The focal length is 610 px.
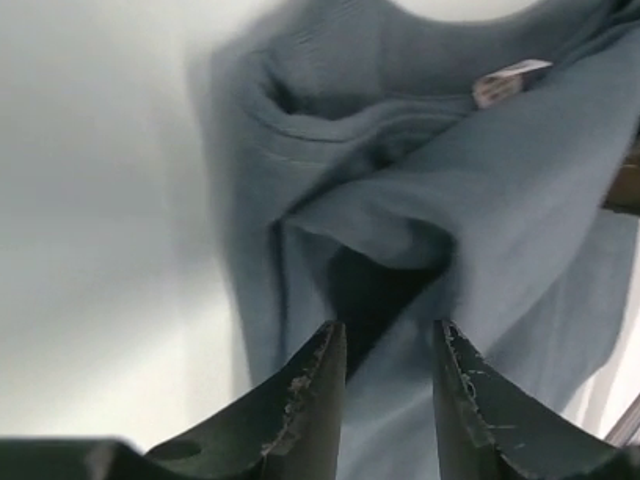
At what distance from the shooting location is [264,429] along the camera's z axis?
0.084 metres

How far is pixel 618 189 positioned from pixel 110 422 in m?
0.221

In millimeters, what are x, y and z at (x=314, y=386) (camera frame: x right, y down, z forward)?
(-1, 24, 100)

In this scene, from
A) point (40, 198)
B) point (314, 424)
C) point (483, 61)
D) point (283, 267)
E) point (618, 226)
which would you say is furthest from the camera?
point (618, 226)

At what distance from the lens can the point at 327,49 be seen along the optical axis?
14.3 cm

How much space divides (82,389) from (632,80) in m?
0.201

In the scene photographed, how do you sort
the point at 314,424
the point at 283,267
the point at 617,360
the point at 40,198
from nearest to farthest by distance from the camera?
1. the point at 314,424
2. the point at 40,198
3. the point at 283,267
4. the point at 617,360

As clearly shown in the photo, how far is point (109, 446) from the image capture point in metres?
0.036

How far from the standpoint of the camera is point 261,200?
0.485ft

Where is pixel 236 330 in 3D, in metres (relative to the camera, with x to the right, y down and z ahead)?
(-0.023, 0.025, 0.171)

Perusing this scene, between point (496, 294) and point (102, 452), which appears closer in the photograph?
point (102, 452)

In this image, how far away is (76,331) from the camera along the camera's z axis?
137mm

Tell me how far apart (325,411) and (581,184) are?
13.2cm

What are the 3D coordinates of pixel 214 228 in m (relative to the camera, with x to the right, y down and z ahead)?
(-0.025, -0.003, 0.153)

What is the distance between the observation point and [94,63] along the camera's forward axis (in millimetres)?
119

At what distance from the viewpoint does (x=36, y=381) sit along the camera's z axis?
0.443ft

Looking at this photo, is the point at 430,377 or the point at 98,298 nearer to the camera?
the point at 98,298

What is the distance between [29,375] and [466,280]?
10.0cm

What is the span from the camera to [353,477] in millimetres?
191

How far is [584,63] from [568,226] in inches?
2.36

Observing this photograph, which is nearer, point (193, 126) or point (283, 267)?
point (193, 126)

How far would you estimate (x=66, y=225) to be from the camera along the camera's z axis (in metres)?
0.127

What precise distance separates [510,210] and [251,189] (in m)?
0.067
